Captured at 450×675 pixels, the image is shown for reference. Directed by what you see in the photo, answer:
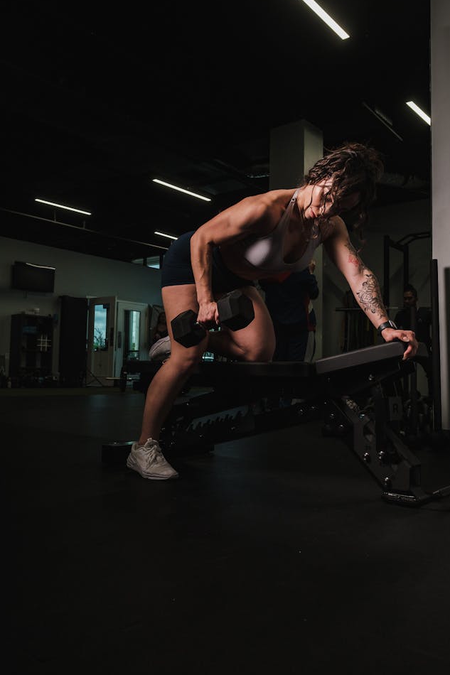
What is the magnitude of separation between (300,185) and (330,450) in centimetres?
149

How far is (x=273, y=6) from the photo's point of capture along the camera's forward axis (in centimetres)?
379

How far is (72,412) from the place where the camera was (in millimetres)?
4537

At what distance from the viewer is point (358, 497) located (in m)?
1.61

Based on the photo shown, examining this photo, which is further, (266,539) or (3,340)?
(3,340)

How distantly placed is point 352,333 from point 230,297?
5.87 metres

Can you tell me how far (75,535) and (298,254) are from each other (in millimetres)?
1097

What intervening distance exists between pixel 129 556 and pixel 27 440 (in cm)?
194

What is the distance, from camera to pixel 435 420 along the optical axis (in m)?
2.62

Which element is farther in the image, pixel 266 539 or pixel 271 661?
pixel 266 539

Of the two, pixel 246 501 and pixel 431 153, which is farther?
pixel 431 153

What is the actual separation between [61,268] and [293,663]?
11.0 m

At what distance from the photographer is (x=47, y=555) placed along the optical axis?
104 cm

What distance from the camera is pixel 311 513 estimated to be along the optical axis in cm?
141

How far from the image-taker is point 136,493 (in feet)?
5.25

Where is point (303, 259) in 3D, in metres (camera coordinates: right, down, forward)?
(0.27, -0.27, 1.75)

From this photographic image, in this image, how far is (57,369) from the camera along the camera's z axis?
10.5 m

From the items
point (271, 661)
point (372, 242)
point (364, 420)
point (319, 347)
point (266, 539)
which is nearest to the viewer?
point (271, 661)

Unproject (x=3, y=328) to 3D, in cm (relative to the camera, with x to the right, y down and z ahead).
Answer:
(-430, -18, 985)

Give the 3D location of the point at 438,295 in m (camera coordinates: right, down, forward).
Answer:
(1.11, -0.22, 2.67)

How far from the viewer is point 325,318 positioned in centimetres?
820

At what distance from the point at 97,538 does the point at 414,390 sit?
2.21m

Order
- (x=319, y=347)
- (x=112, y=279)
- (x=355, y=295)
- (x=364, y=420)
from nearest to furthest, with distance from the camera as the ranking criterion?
(x=364, y=420), (x=355, y=295), (x=319, y=347), (x=112, y=279)
